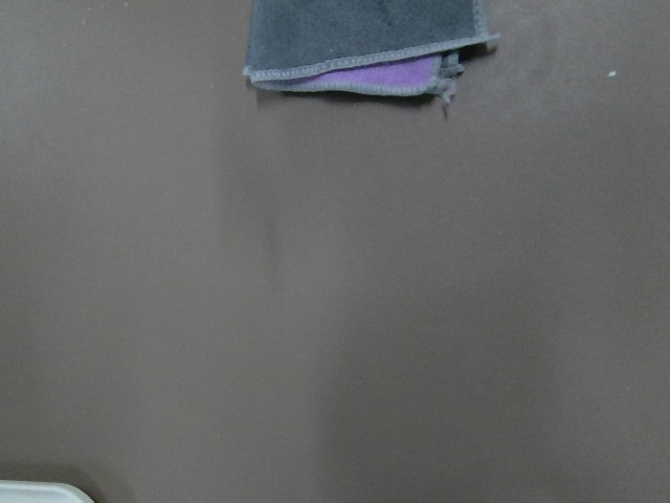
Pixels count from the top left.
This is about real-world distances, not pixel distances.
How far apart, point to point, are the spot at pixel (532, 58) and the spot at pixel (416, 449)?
0.216 m
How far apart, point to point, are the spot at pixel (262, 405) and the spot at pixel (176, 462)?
0.070 m
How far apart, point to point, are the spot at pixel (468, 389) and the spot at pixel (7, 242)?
0.321 m
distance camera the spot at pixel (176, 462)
0.302 m
